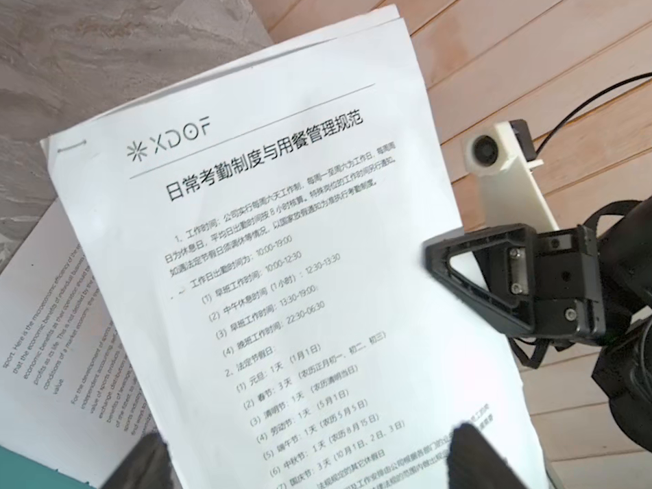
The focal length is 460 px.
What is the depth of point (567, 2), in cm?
50.6
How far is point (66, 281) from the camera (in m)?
0.31
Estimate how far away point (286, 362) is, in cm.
24.7
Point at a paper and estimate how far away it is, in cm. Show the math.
Position in the image: (255, 195)
Endpoints: (148, 395), (436, 283)
Size in pixels = √((436 − 148)² + (395 − 283)²) = 309 px
Actual size ≈ 16.9 cm
Distance = focal length × actual size / size in pixels = 460 × 16.9 / 309 = 25.2 cm
